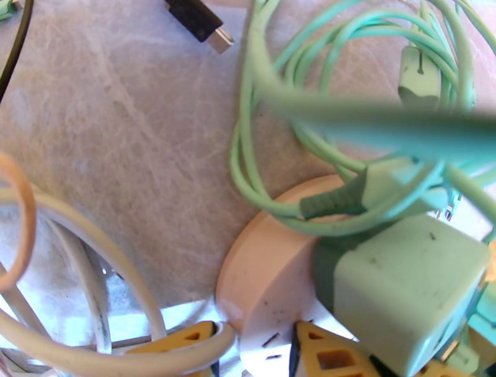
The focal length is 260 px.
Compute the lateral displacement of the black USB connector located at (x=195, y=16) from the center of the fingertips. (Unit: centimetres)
1.7 centimetres to the left

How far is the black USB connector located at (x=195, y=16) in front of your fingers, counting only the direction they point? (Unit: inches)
Around 0.6 inches

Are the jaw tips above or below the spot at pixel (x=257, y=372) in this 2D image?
Above

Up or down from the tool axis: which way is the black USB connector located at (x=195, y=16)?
Up

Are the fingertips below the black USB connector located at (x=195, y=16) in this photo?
Yes

